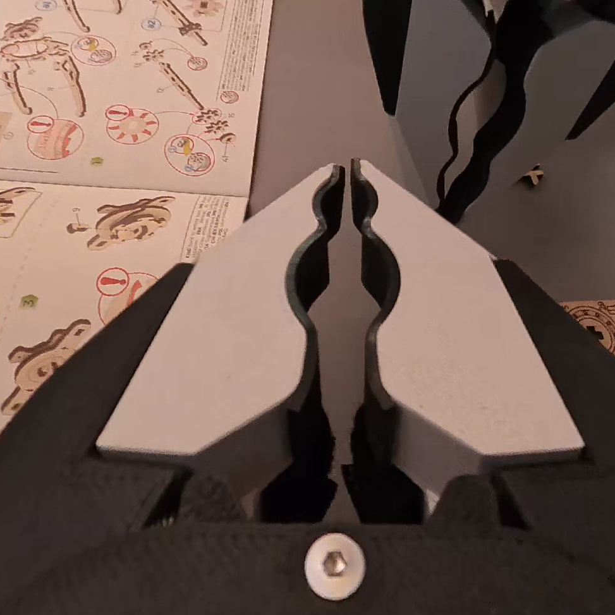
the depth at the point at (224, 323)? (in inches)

Roughly 3.4 in

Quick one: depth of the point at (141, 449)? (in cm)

Roughly 7.2 cm

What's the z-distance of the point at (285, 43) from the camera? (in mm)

Roughly 256 mm

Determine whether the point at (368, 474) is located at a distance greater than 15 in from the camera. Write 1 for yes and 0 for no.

0

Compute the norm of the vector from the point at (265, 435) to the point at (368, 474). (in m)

Roughly 0.116 m

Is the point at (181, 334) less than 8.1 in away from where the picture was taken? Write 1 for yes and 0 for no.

1

